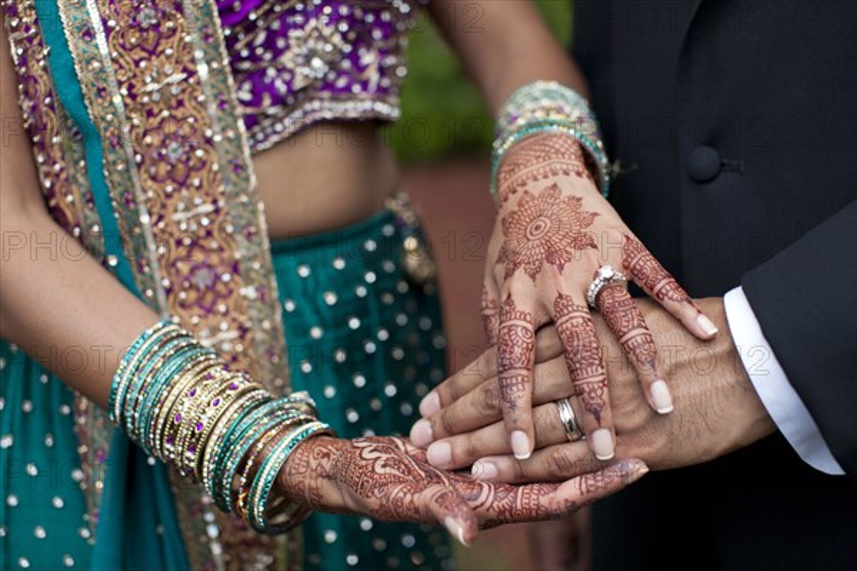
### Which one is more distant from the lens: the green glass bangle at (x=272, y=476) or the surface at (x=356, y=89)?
The surface at (x=356, y=89).

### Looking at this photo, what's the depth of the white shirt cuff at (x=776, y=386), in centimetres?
78.7 centimetres.

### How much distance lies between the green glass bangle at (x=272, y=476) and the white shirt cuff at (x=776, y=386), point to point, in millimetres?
239 millimetres.

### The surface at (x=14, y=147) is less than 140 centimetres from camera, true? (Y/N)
Y.

